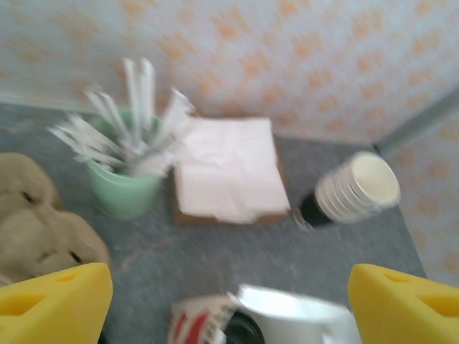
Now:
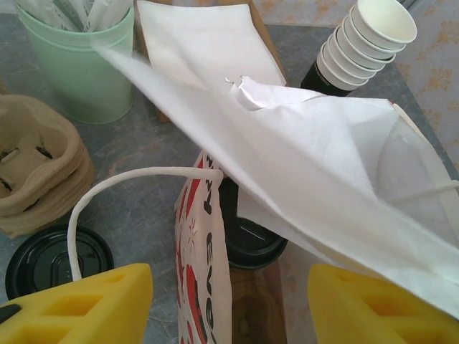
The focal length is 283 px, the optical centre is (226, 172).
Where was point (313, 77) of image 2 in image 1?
[310, 204]
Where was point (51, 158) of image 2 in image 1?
[79, 262]
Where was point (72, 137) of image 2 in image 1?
[103, 259]
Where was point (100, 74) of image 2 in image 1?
[133, 195]
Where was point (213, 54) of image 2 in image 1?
[229, 169]
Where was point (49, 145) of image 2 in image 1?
[82, 254]
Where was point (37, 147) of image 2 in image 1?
[72, 252]
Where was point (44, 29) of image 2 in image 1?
[102, 171]
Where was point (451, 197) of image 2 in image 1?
out of view
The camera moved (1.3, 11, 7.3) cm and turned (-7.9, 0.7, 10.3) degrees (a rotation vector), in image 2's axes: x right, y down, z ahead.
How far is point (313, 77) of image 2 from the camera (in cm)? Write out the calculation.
In image 1: (310, 204)
Lens distortion: small
Corrected for the turn = (310, 204) rotated by (7.9, -0.7, -10.3) degrees = (307, 150)
Parallax in y = 150 - 77 = 73 px
Pixels from centre = 150 - 172 = -22 px
Depth = (focal length * move down - pixels from centre * move ahead) / parallax = (283 * 11 - (-22) * 7.3) / 73 = (3113 - (-160.6)) / 73 = 3273.6 / 73 = 44.8 cm
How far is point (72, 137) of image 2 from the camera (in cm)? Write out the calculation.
In image 1: (103, 259)
Lens distortion: small
Corrected for the turn = (103, 259) rotated by (7.9, -0.7, -10.3) degrees = (117, 238)
Parallax in y = 238 - 137 = 101 px
Pixels from centre = 238 - 172 = 66 px
Depth = (focal length * move down - pixels from centre * move ahead) / parallax = (283 * 11 - 66 * 7.3) / 101 = (3113 - 481.8) / 101 = 2631.2 / 101 = 26.1 cm
